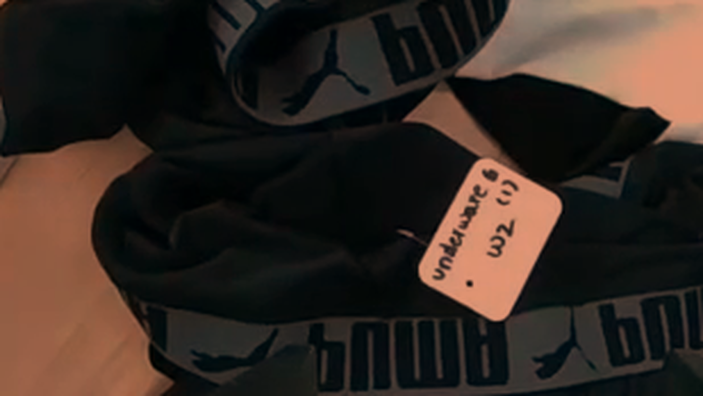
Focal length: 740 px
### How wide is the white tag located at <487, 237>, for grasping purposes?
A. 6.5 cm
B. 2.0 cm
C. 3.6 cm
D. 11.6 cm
C.

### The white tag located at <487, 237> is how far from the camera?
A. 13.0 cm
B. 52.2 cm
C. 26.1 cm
C.

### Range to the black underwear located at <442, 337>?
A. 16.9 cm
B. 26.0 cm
B.

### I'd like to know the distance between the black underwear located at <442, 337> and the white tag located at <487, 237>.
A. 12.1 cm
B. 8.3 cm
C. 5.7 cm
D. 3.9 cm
D.

